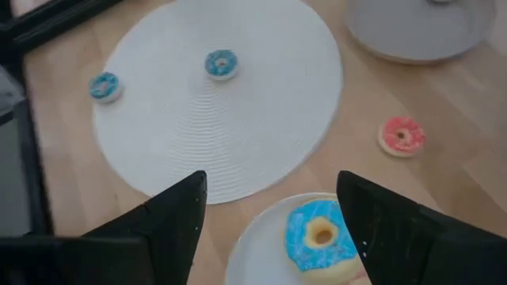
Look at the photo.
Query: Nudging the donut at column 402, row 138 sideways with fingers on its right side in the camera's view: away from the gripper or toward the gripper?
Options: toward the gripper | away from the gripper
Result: toward the gripper
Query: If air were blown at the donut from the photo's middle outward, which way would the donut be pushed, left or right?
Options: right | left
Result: right
